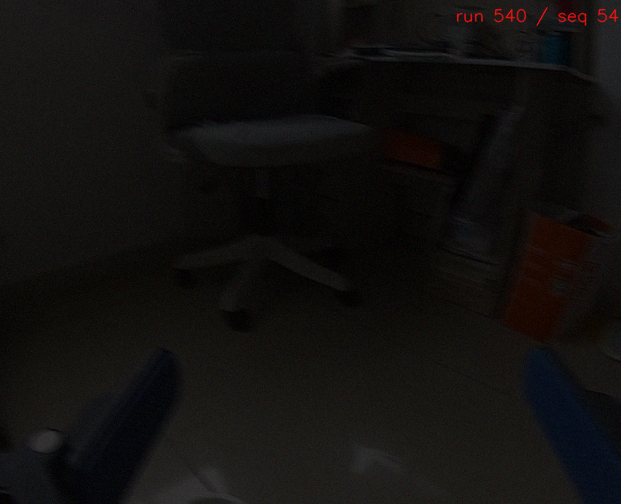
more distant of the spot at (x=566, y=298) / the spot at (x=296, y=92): The spot at (x=296, y=92).
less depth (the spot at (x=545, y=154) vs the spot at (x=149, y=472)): The spot at (x=149, y=472).
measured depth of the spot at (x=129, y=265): 1373 mm.
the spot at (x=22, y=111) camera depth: 987 mm.
